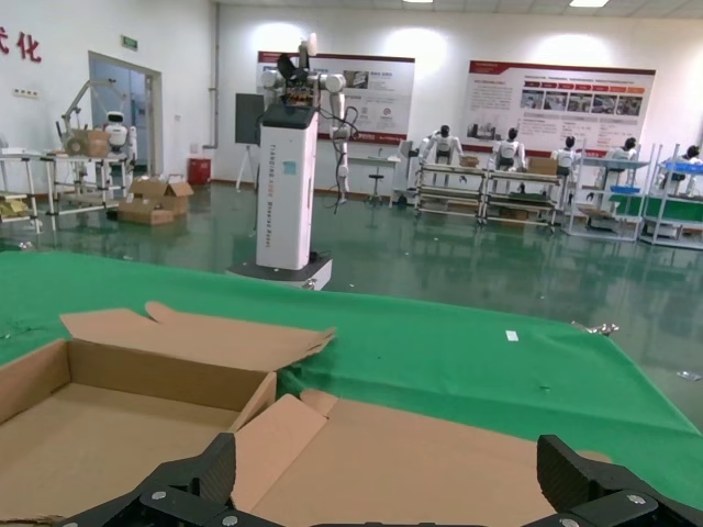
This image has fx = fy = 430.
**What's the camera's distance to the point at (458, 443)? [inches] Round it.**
approximately 17 in

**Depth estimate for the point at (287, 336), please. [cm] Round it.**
approximately 63 cm

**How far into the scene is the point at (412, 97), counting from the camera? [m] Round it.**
approximately 6.21 m

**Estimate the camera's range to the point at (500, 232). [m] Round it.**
approximately 5.41 m

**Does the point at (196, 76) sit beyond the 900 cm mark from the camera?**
no

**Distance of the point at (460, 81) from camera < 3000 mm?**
no

